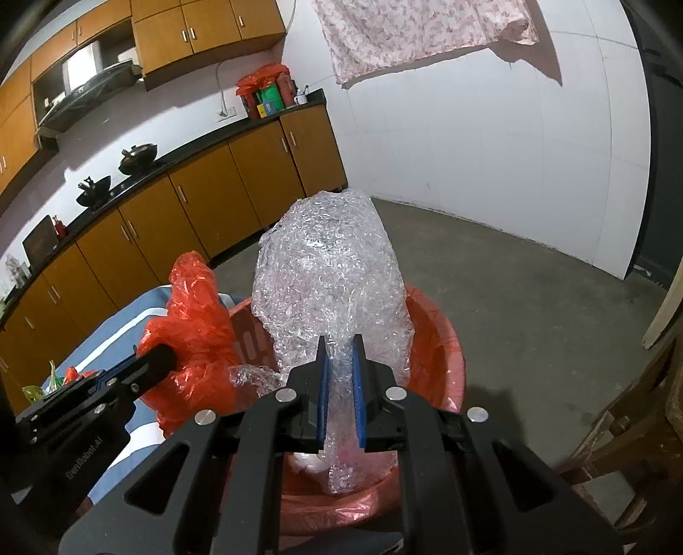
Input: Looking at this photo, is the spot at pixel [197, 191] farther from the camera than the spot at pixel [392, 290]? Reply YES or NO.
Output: YES.
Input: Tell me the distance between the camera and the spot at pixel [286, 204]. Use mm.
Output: 1782 millimeters.
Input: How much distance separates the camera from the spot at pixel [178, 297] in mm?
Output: 176 millimeters.
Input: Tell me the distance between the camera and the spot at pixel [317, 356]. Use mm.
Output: 98 millimeters.
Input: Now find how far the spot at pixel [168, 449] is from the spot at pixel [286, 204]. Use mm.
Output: 1858 millimeters.
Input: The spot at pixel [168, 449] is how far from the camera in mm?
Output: 46 millimeters.
